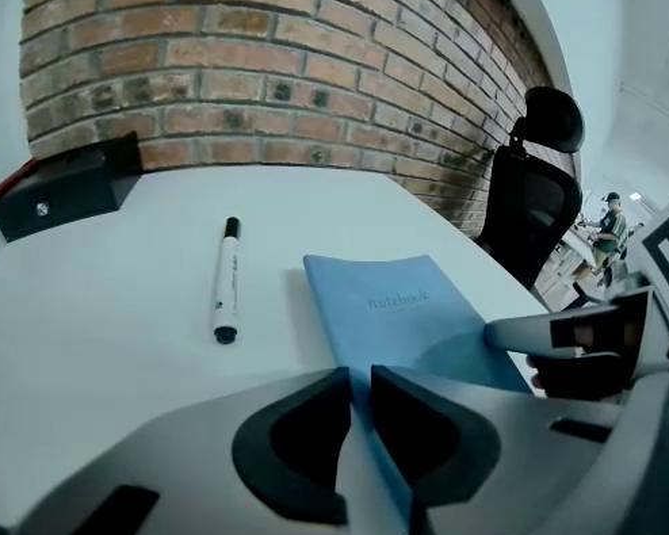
(1) Depth of pixel (543, 309) from the viewer?
1) 11.6 cm 2) 23.6 cm
Solution: 2
(2) What's the z-distance of pixel (379, 293) from the camera?
1) 15.6 cm 2) 25.0 cm
Solution: 1
(3) hey which is further back, pixel (499, 337) or pixel (213, 243)
1) pixel (499, 337) 2) pixel (213, 243)
Solution: 2
(4) how far is it pixel (543, 309) to pixel (379, 293)
1) 32.2 cm 2) 68.3 cm
Solution: 1
(5) Where along the depth axis is pixel (352, 285), counting from the camera?
1) 15.5 cm 2) 22.6 cm
Solution: 1
